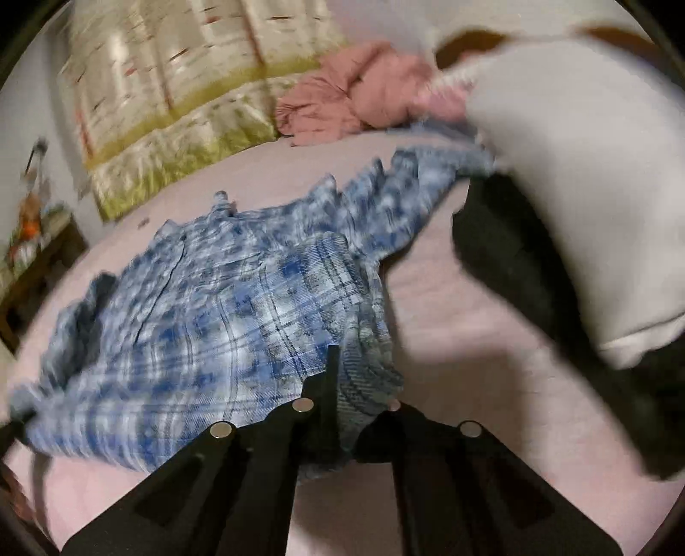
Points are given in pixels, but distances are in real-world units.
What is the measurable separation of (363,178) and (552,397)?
34.4 cm

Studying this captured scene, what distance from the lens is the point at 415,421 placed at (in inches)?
2.94

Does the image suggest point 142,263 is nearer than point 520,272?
No

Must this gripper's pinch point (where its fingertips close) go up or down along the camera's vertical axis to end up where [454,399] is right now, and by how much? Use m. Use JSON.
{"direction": "down", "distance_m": 0.028}

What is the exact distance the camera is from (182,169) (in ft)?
3.607

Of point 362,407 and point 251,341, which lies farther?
point 251,341

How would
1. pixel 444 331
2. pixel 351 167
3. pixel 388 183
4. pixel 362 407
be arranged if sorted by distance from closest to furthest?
pixel 362 407, pixel 444 331, pixel 388 183, pixel 351 167

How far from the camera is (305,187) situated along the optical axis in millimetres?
475

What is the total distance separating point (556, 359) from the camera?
12.1cm

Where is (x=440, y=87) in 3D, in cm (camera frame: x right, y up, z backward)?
(21.7, 43.1, -42.1)

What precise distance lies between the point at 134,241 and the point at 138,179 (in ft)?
2.488

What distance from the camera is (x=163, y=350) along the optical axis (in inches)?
7.65

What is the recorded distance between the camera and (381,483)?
103 mm

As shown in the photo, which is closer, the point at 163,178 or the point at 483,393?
the point at 483,393

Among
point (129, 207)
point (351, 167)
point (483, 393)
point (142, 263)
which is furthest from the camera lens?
point (129, 207)

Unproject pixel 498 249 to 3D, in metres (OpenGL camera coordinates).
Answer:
(0.108, 0.024, -0.157)

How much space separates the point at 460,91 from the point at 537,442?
0.552 m

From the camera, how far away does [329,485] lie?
0.108 m

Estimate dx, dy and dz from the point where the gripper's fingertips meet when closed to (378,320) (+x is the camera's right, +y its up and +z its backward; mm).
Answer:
(24, 13, -44)

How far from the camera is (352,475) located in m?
0.109

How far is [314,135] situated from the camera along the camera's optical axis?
0.827m

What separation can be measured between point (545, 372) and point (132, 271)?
2.007 ft

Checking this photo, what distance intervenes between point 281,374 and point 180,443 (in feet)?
0.301

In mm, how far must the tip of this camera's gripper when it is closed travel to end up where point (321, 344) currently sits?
36

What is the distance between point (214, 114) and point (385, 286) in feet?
4.183

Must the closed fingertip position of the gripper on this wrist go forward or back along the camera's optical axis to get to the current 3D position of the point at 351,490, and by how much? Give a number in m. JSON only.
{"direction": "back", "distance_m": 0.026}

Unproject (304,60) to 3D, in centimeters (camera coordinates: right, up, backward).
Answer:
(-17.2, 104.8, -88.7)
